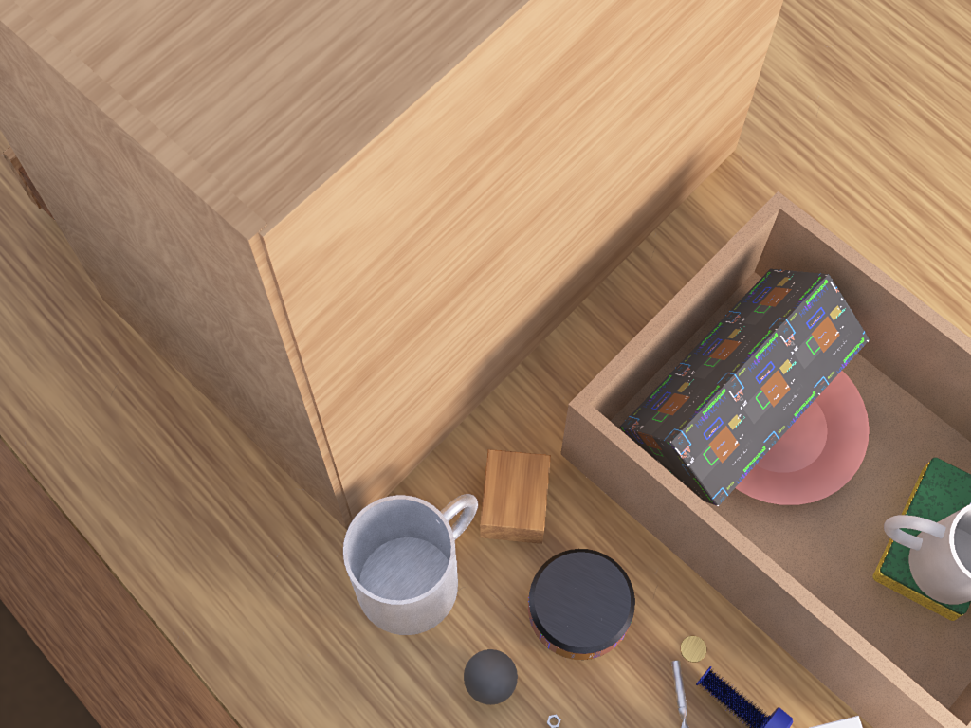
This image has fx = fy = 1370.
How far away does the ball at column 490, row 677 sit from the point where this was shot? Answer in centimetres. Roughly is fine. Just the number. 106
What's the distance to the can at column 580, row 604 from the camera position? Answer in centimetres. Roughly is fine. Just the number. 109
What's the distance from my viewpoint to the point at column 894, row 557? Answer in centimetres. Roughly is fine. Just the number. 110
